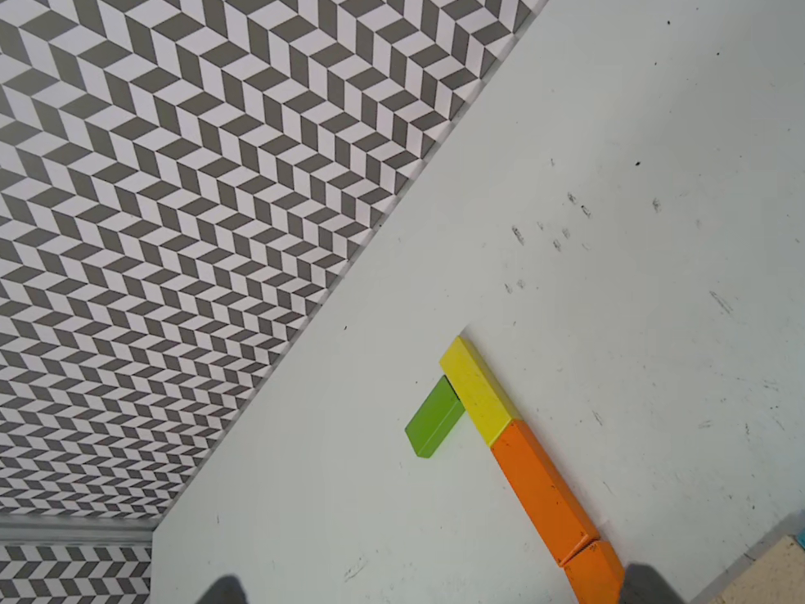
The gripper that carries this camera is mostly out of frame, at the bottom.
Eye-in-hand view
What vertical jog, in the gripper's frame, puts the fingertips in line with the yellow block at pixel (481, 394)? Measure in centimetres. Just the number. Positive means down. 15.1
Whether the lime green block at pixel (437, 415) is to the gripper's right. Yes.
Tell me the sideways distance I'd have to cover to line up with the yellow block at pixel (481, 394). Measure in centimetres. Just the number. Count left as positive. -6.2
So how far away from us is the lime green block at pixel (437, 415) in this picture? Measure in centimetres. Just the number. 41.3
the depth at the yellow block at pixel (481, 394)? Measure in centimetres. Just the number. 38.9
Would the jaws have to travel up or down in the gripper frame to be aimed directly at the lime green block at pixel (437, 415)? down
